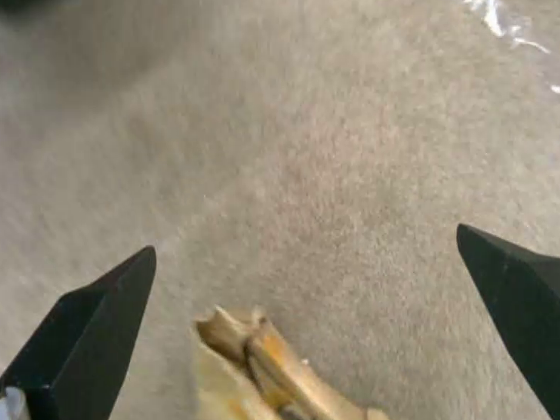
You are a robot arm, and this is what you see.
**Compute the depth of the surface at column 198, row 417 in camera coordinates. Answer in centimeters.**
27.4 centimeters.

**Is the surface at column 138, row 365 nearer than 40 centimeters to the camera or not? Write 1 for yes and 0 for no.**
1

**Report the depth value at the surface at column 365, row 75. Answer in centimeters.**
40.3 centimeters.

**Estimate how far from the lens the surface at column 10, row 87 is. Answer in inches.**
14.4 inches.

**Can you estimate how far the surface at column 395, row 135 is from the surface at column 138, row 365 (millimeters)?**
279 millimeters.

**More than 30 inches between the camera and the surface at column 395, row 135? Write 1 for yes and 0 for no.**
0

